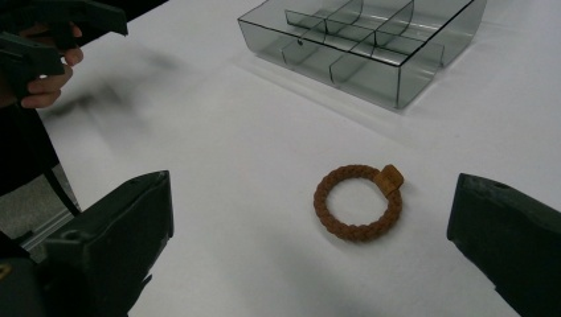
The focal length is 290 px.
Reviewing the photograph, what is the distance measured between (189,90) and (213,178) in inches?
5.39

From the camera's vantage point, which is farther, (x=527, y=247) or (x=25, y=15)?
(x=25, y=15)

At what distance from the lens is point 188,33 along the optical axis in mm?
415

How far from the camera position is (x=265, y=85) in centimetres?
28.5

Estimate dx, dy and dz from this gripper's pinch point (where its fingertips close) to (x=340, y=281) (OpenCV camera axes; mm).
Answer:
(24, 60, 41)

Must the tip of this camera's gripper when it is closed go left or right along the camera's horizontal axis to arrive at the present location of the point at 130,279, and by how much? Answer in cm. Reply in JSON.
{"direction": "left", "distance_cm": 4.2}

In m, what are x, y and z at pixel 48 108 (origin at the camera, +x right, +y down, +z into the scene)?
(-0.301, -0.064, 0.371)

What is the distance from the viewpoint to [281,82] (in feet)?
0.924

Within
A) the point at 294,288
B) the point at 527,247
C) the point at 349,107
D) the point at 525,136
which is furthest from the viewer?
the point at 349,107

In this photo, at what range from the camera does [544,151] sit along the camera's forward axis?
17.0 cm

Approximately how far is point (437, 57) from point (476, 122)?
0.057m

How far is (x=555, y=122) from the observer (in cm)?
18.0

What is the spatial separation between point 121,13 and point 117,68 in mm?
127

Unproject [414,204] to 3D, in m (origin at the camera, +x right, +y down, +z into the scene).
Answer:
(0.080, 0.027, 0.170)

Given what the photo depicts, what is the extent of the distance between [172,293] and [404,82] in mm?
203

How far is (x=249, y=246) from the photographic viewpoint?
0.590ft

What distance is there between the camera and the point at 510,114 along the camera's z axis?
0.632 feet

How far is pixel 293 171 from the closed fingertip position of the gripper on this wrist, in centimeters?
9.7

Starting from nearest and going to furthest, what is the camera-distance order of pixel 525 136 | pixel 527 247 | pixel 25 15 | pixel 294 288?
pixel 527 247 → pixel 294 288 → pixel 525 136 → pixel 25 15

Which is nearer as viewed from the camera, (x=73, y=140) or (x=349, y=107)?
(x=349, y=107)

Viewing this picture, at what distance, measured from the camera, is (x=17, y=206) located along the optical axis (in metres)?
1.362

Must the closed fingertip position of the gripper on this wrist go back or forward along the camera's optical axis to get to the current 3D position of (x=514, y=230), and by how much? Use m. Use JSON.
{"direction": "back", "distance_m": 0.044}

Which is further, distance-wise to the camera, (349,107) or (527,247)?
(349,107)

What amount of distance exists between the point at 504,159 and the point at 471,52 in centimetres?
11.6

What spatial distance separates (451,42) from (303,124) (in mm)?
130

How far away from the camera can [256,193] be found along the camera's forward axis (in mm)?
205

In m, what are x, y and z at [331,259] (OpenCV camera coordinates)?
(0.029, 0.057, 0.162)
